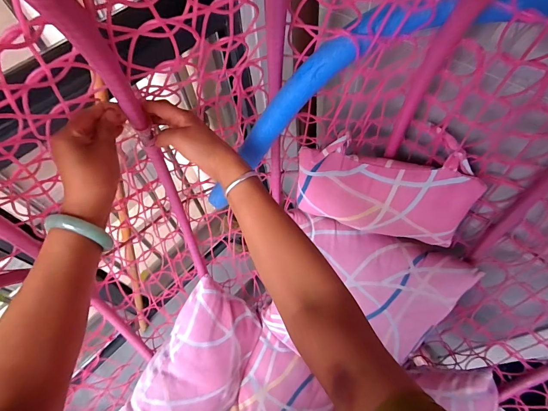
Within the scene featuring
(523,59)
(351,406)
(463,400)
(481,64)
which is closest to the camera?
(351,406)

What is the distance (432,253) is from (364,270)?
0.146 m

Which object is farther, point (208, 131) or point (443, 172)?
point (443, 172)

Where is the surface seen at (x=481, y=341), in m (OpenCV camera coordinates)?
(0.444, 0.292, 0.687)

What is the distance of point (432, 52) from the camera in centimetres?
34.2

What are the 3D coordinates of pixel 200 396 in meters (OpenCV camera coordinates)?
(-0.162, 0.419, 0.704)

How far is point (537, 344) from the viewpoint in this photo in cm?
60.2

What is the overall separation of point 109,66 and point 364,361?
32.4cm

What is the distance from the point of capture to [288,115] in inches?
16.67

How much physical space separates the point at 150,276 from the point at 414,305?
579 millimetres

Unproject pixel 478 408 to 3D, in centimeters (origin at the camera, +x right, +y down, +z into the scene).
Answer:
(38.8, 38.5, 60.7)

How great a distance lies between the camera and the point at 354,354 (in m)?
0.272

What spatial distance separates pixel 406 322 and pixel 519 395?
23.9cm

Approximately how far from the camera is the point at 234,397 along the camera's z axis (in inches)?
29.96

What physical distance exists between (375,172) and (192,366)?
56.1 centimetres

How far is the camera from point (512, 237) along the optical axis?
1.959 ft

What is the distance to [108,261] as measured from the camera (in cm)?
60.4

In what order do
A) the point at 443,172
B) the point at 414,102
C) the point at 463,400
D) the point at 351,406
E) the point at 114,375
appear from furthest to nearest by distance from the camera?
the point at 114,375 → the point at 463,400 → the point at 443,172 → the point at 414,102 → the point at 351,406

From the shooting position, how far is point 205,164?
399 millimetres

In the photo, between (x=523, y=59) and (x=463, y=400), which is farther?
(x=463, y=400)

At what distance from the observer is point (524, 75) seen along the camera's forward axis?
320 millimetres

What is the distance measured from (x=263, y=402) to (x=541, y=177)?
727mm
